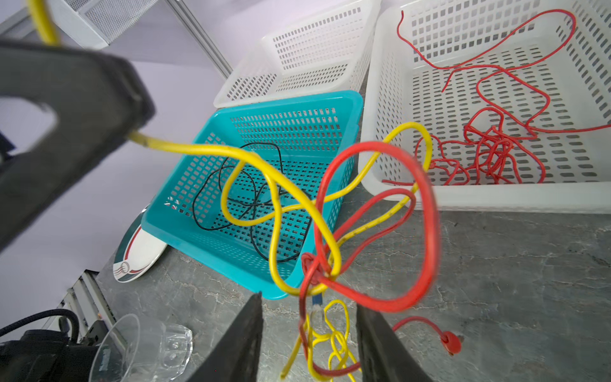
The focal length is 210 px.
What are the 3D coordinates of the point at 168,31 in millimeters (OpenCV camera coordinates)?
(-432, -438, 658)

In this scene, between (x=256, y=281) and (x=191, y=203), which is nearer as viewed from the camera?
(x=256, y=281)

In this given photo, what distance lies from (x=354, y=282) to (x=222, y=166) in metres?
0.33

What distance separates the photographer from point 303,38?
0.54 m

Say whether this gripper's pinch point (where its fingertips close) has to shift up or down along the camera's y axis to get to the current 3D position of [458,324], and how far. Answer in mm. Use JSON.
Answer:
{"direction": "down", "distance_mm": 80}

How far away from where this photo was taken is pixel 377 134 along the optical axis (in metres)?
0.26

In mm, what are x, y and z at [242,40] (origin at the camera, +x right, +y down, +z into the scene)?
(-212, -428, 682)

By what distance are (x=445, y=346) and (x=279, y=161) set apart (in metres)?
0.37

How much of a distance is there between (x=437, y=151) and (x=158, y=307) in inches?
21.22

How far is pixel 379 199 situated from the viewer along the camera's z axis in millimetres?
194

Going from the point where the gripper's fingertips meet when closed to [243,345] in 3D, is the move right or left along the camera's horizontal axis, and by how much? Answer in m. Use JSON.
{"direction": "left", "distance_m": 0.020}

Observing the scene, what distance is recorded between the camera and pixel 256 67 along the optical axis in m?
0.58

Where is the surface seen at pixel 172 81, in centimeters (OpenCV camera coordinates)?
(-43.8, -30.6, 68.4)

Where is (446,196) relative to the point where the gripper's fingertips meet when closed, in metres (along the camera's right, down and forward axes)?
(0.114, -0.040, 0.081)

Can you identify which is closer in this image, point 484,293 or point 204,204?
point 484,293

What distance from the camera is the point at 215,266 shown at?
244 mm

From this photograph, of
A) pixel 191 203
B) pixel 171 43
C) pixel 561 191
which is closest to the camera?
pixel 561 191

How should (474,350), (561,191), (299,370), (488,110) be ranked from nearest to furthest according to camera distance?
(561,191)
(474,350)
(299,370)
(488,110)

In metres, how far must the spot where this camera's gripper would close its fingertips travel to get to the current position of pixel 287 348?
0.23

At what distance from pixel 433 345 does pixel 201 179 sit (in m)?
0.45

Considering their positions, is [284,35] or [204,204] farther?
[284,35]

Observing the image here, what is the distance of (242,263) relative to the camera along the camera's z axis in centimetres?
25.7

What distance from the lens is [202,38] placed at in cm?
72.0

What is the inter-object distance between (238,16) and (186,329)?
725mm

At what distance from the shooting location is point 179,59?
2.270 feet

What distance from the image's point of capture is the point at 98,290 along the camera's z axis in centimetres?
51.5

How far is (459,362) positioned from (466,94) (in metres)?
0.33
